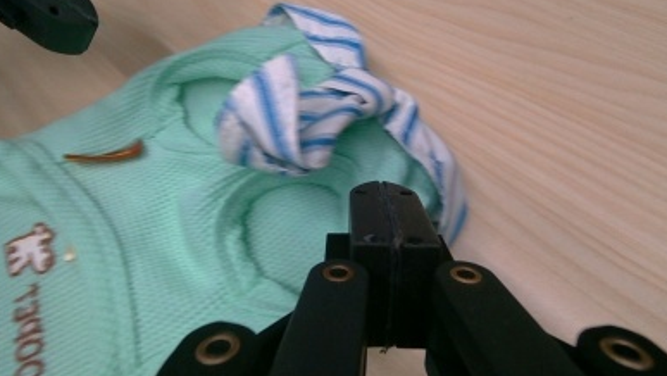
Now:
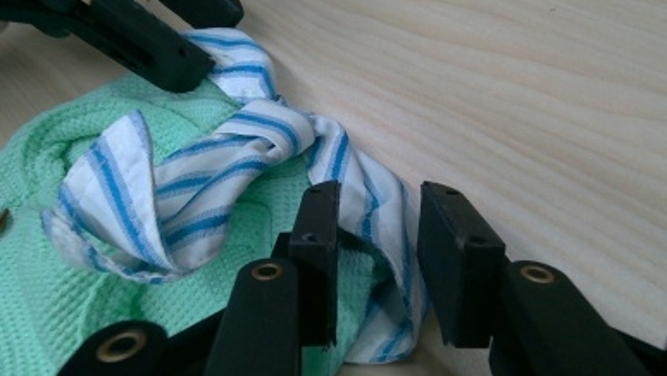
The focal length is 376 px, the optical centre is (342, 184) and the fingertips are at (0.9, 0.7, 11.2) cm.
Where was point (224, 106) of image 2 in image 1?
[326, 68]
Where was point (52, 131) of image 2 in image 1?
[173, 74]
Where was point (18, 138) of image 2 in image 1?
[142, 79]
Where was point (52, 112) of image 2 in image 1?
[175, 58]
